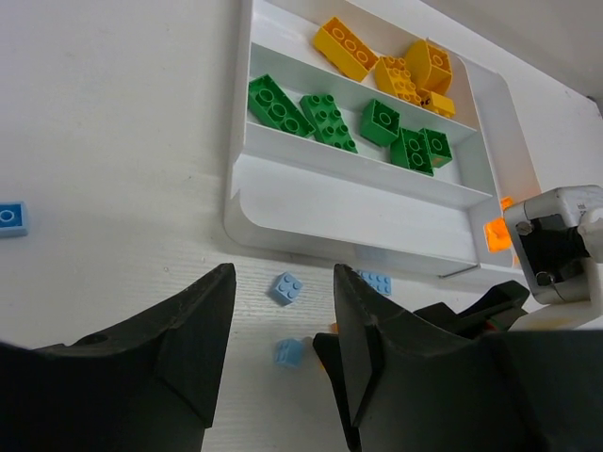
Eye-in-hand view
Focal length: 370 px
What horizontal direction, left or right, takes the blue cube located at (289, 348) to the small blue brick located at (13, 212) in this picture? left
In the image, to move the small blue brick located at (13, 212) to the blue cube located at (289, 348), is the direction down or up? down
